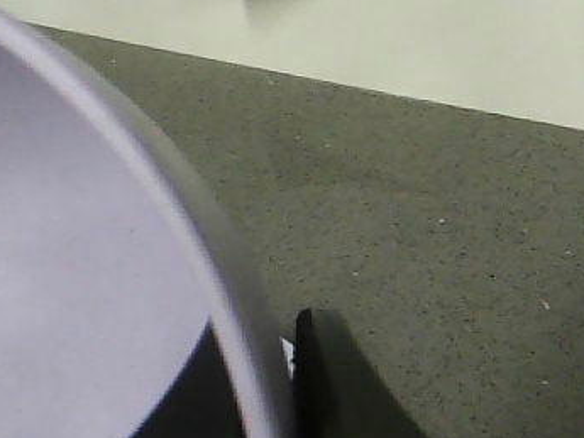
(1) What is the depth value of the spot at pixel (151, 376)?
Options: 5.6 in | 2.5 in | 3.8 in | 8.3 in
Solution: 5.6 in
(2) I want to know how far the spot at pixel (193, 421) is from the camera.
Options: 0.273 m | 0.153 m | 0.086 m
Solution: 0.086 m
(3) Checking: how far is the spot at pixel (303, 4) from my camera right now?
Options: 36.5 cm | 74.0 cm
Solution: 74.0 cm
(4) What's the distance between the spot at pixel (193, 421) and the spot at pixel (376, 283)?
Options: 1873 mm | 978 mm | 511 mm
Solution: 511 mm
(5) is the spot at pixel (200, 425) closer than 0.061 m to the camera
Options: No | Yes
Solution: No
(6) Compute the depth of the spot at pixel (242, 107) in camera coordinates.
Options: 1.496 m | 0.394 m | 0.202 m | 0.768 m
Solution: 0.768 m
